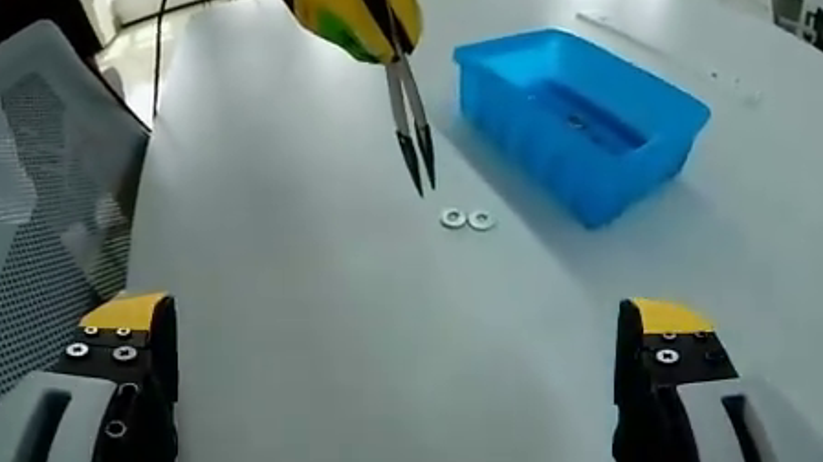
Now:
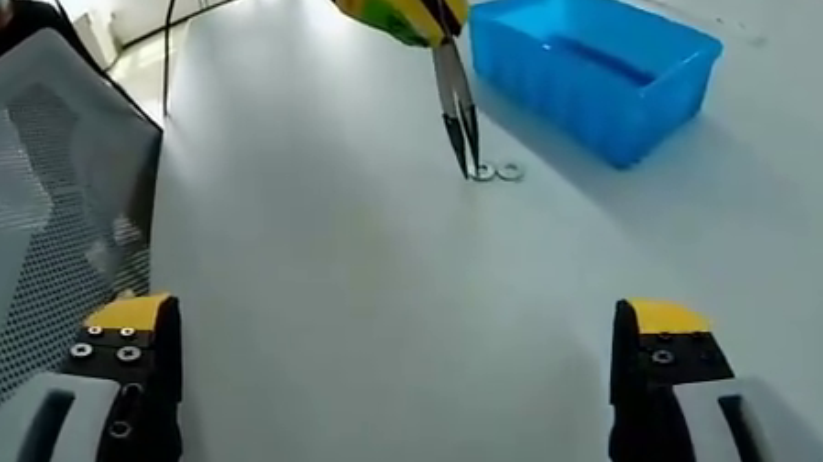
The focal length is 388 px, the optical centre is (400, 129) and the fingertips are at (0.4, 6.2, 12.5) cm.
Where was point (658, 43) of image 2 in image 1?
[647, 102]
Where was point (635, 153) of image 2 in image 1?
[607, 213]
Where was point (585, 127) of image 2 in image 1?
[562, 183]
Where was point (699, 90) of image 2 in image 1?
[681, 155]
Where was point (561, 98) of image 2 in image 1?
[542, 152]
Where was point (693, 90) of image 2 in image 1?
[675, 155]
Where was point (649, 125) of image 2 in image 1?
[626, 186]
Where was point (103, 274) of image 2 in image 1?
[85, 270]
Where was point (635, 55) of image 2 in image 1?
[624, 110]
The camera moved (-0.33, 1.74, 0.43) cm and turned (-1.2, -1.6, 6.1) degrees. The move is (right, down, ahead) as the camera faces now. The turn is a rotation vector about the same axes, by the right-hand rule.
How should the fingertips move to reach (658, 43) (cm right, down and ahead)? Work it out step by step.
Match in image 1: (647, 102)
Lens distortion: too large to triangulate
Depth: about 24.2 cm
Right of the camera: about 19.6 cm
Down from the camera: about -6.5 cm
Offset = (right, down, depth) - fingertips = (19.6, -6.5, 24.2) - (0.4, 6.2, 12.5) = (19.2, -12.7, 11.7) cm
Would the fingertips close on that exact spot? no
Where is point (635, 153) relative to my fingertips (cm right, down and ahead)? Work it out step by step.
Match in image 1: (607, 213)
Lens distortion: too large to triangulate
Depth: about 18.4 cm
Right of the camera: about 12.8 cm
Down from the camera: about 1.3 cm
Offset = (right, down, depth) - fingertips = (12.8, 1.3, 18.4) - (0.4, 6.2, 12.5) = (12.4, -4.9, 5.9) cm
Would the fingertips close on that exact spot? no
